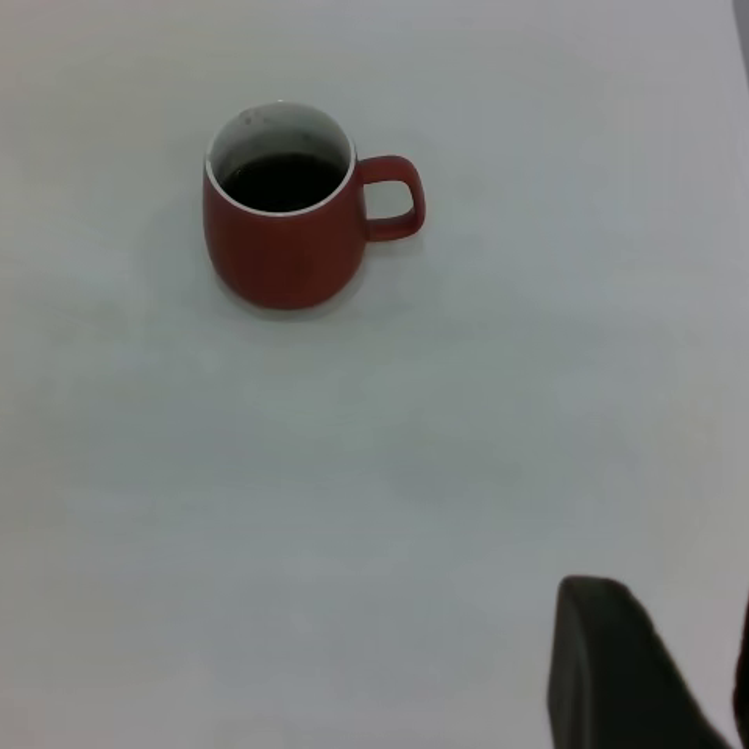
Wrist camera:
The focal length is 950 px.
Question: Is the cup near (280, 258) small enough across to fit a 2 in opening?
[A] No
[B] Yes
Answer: A

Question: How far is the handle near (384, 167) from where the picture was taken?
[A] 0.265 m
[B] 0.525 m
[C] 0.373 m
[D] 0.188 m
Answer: B

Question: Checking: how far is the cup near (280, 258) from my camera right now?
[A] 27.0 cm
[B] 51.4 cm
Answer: B

